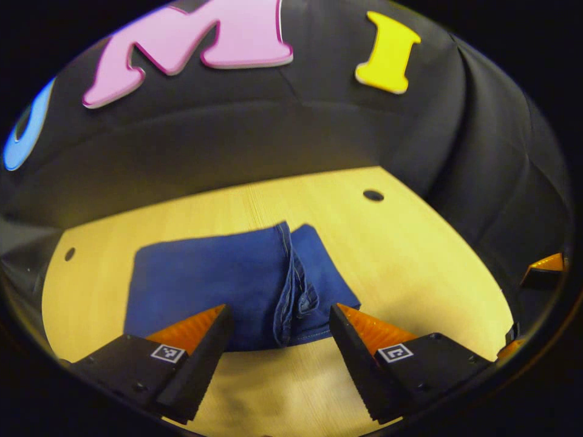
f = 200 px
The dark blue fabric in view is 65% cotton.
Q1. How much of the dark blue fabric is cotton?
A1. 65%

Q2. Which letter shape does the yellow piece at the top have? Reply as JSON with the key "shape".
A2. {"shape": "letter I"}

Q3. Depth reading at the spot at pixel (133, 139) (centimetres)?
A3. 23.7 cm

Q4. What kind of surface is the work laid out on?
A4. A light wooden tabletop

Q5. What is the depth value of the wooden counter located at (410, 266) (centimetres)?
A5. 30.2 cm

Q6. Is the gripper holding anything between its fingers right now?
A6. No, nothing is gripped

